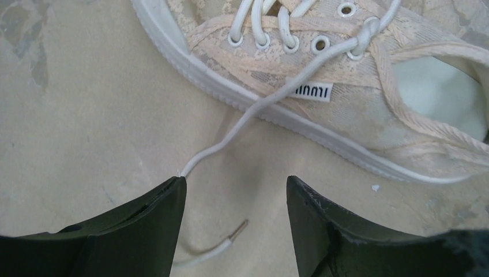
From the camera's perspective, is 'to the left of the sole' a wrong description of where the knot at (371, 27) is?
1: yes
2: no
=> 1
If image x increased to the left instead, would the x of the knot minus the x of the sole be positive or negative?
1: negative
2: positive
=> 1
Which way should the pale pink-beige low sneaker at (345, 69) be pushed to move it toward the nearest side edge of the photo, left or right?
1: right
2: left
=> 1
